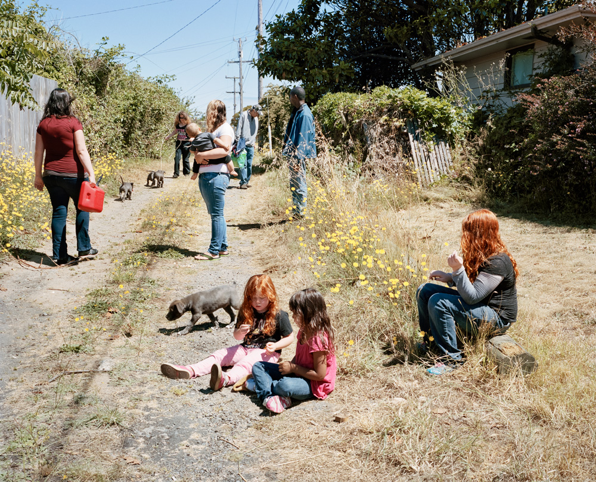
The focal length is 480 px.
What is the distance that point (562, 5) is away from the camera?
15648mm

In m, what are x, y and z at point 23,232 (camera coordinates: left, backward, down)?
(3.93, -6.93, -0.12)

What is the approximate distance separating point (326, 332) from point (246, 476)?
112 centimetres

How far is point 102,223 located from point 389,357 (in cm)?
670

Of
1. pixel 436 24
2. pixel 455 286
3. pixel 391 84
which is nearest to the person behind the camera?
pixel 455 286

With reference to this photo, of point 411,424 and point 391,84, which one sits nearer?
point 411,424

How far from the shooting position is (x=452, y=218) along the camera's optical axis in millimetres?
8445

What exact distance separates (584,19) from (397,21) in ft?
25.9

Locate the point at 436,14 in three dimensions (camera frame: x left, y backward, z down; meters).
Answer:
(-4.31, -15.04, -7.06)

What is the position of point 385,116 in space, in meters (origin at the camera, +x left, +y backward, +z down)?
(-1.88, -10.42, -2.68)

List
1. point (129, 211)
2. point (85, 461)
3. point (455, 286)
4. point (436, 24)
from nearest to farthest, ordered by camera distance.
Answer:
point (85, 461) → point (455, 286) → point (129, 211) → point (436, 24)

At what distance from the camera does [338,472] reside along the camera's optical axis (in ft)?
8.63

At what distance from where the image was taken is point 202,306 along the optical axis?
452 cm

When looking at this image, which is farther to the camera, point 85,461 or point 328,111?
point 328,111

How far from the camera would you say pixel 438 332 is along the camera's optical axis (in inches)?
143

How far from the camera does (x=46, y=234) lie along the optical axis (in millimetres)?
7102

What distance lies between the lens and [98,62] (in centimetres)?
1427

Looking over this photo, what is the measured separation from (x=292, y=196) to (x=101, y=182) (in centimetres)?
614

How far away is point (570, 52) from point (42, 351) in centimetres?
1150

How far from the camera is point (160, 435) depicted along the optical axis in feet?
9.65

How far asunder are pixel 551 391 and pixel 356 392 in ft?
4.14

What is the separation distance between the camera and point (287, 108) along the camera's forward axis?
733 inches

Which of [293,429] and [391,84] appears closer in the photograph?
[293,429]
